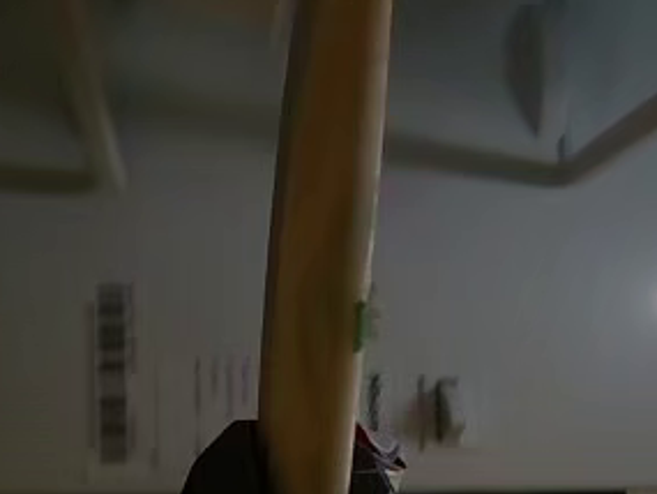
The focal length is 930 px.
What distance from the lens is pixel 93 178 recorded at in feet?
1.180

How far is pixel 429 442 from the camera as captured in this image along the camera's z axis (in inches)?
14.70

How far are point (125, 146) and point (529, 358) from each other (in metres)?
0.184

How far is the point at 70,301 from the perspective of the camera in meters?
0.352

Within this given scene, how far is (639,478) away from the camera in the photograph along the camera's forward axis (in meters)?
0.392

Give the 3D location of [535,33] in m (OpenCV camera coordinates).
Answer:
(0.084, -0.086, 0.402)

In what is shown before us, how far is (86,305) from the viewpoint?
0.353 metres

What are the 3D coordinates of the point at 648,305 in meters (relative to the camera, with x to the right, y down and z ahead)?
(0.131, 0.025, 0.398)

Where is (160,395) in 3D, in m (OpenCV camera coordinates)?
(-0.066, 0.059, 0.353)

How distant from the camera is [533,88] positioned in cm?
39.9

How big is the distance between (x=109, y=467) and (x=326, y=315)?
302 millimetres

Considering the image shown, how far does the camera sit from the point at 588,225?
0.395 meters

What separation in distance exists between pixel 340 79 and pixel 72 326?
0.300m

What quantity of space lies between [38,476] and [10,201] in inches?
4.27

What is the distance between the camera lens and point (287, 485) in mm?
74

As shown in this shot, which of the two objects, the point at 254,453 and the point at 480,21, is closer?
the point at 254,453

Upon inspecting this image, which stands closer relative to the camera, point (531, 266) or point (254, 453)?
point (254, 453)

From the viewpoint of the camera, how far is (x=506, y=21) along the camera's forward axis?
15.78 inches

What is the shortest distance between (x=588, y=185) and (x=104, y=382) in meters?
0.212

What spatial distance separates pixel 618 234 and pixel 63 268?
0.226 metres
